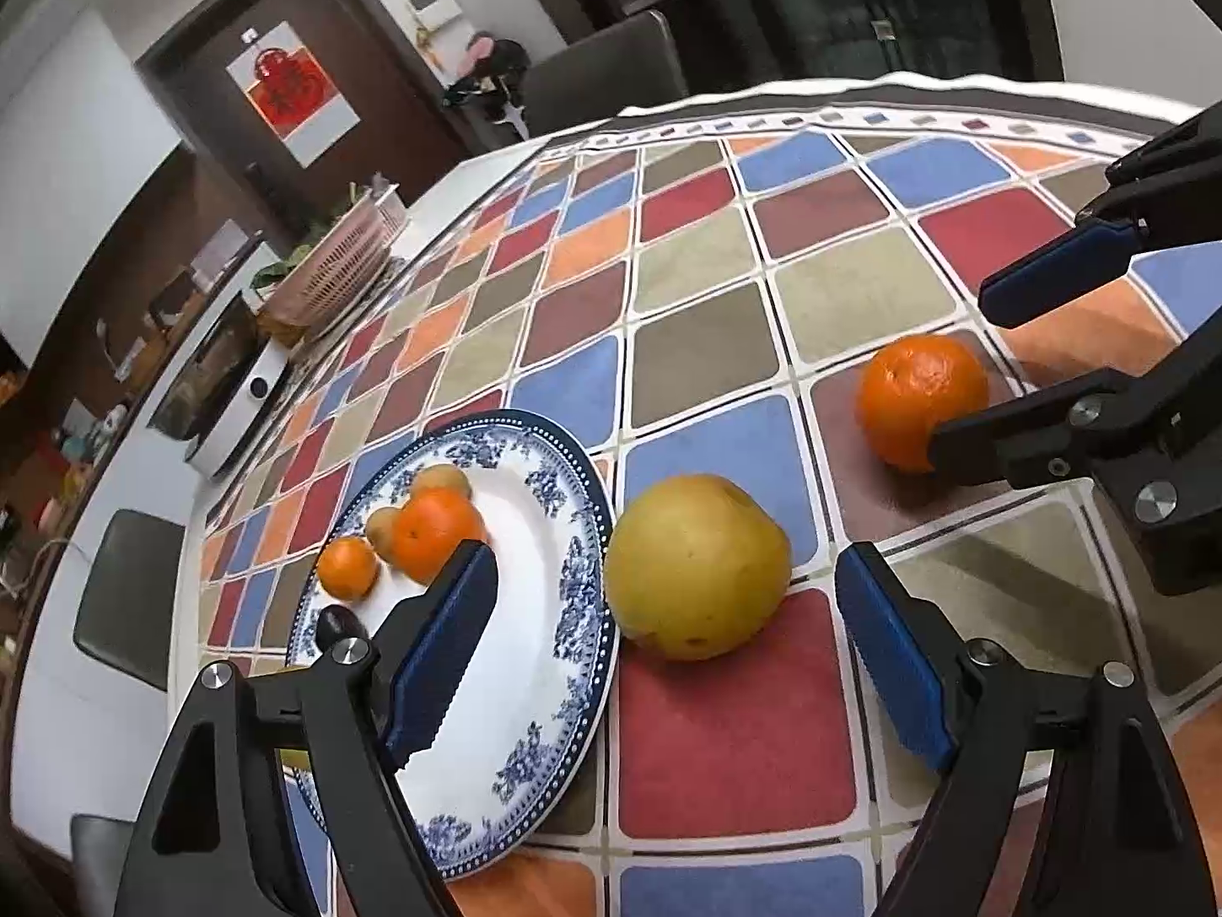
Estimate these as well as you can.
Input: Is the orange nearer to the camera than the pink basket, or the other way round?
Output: The orange.
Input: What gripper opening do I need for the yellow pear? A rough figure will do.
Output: 5 centimetres.
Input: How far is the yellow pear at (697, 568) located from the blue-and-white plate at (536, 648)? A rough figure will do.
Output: 8 centimetres.
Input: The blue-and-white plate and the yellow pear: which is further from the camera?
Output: The blue-and-white plate.
